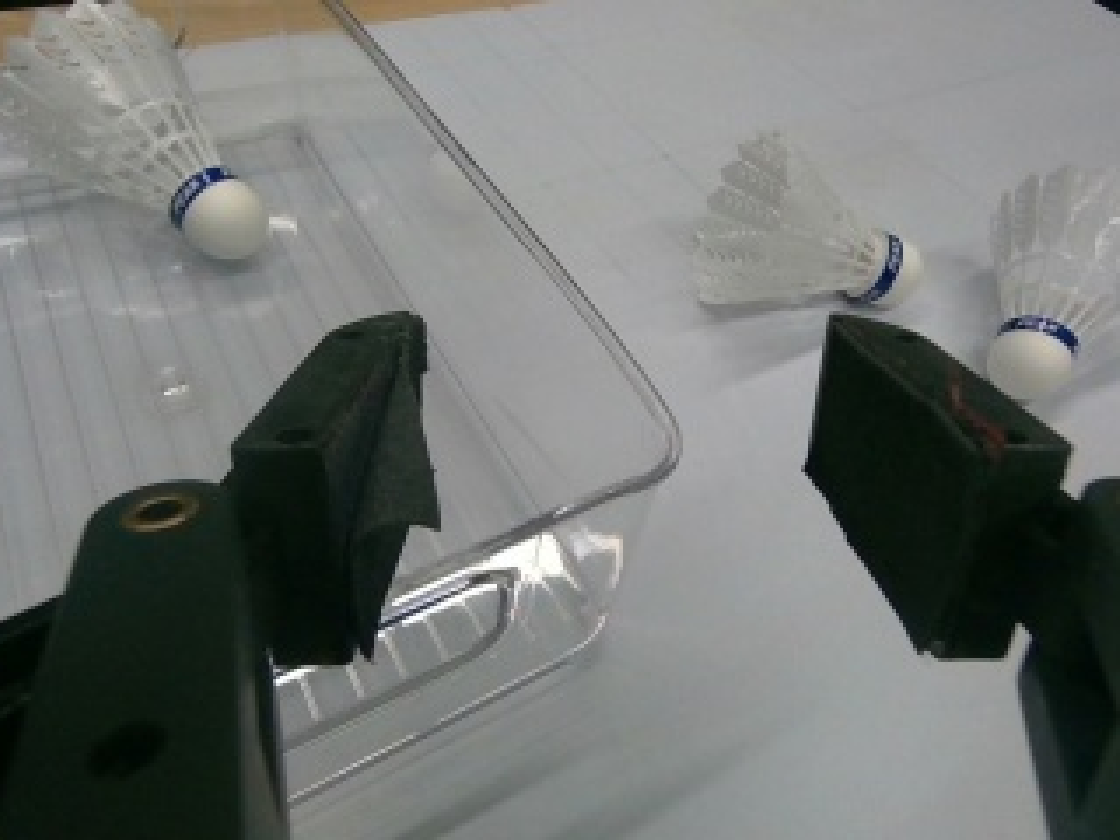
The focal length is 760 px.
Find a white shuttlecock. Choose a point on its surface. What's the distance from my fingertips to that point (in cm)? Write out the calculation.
Where the fingertips would meet: pixel (615, 388), depth: about 10.8 cm
White shuttlecock: pixel (92, 113), depth: about 22.6 cm
Ahead = object depth - fingertip depth = 22.6 - 10.8 = 11.8 cm
Right of the fingertips: about -15.2 cm
Down from the fingertips: about -8.8 cm
Distance = sqrt(ahead^2 + right^2 + down^2) = sqrt(11.8^2 + (-15.2)^2 + (-8.8)^2) = 21.2 cm
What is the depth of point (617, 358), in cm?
14.4
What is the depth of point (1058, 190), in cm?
26.3
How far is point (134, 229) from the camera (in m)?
0.261
